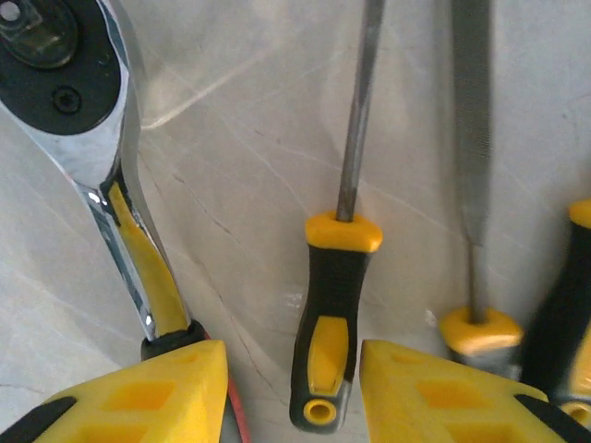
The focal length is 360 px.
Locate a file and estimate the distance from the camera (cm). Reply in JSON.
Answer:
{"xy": [473, 138], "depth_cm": 7.8}

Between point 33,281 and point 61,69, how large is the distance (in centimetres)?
6.7

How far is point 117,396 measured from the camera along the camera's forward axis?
0.219ft

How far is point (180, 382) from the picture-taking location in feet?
0.225

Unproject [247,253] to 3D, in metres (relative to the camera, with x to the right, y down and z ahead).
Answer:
(-0.011, 0.008, 0.093)

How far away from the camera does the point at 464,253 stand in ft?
0.288

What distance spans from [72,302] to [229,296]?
4.7 cm

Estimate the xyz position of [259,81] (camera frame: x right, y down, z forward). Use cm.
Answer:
(-0.7, -3.0, 7.8)

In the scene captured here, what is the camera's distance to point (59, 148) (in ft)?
0.227

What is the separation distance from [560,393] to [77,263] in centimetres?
12.6

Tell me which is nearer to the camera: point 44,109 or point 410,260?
point 44,109

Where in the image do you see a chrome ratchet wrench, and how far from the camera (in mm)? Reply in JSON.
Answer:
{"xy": [55, 65], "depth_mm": 63}

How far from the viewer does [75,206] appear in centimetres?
9.2

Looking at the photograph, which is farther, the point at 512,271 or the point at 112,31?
the point at 512,271

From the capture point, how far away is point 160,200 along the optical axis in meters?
0.090

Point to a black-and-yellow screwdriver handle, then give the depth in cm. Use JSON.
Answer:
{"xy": [328, 341], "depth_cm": 8.6}

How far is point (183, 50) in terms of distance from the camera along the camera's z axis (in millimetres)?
77

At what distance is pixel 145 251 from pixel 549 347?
3.85 inches

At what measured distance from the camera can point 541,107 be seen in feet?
0.245
